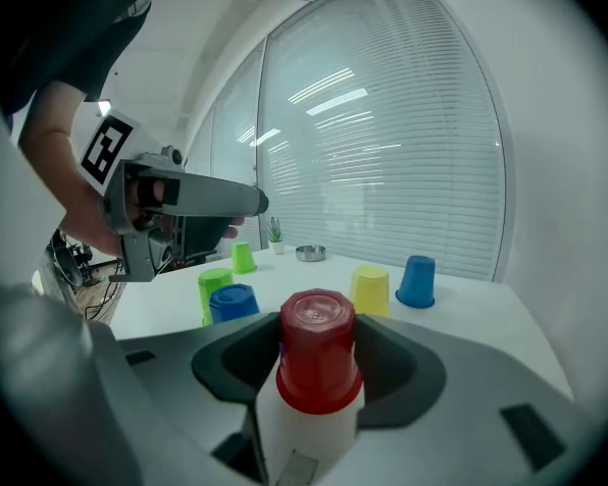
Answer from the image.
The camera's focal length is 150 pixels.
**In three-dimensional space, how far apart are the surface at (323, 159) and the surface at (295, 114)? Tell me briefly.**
About 12 inches.

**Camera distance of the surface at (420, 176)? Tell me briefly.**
Approximately 14 inches.

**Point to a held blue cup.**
I can't find the held blue cup in this picture.

